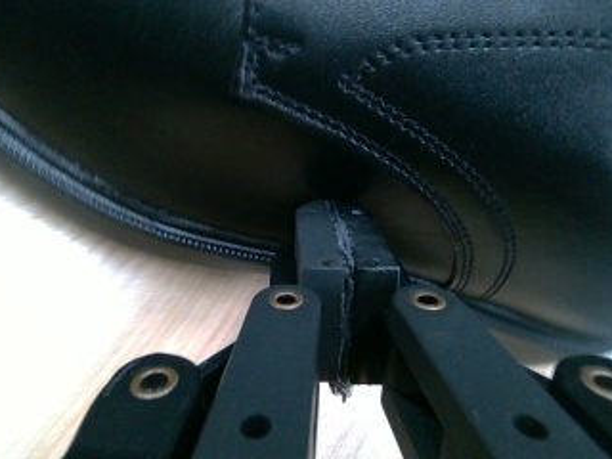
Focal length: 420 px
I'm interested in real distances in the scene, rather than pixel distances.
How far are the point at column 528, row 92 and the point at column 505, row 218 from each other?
~0.029 meters

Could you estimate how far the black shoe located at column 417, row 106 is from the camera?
~0.086 meters

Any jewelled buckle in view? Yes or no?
no

